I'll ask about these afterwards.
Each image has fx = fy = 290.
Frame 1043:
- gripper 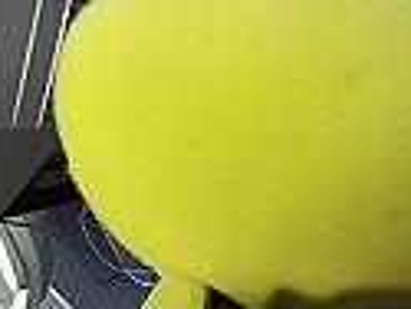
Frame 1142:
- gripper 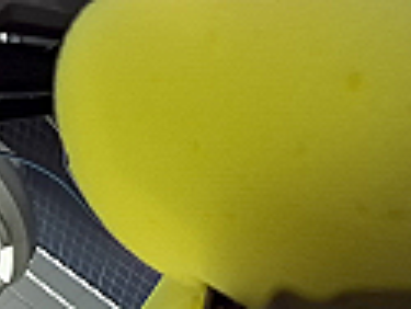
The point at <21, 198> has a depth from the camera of 0.496 m.
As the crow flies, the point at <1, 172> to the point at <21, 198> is 0.057 m.
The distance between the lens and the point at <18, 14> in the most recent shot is 0.163 m.
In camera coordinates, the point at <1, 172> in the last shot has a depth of 0.475 m.
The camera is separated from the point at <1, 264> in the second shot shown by 0.510 m.
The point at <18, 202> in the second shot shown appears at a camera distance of 0.490 m.
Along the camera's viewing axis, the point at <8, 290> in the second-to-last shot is 0.633 m out.
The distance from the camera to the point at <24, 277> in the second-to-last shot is 0.562 m.
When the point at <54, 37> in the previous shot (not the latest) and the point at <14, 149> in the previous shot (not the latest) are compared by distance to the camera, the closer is the point at <14, 149> in the previous shot (not the latest).
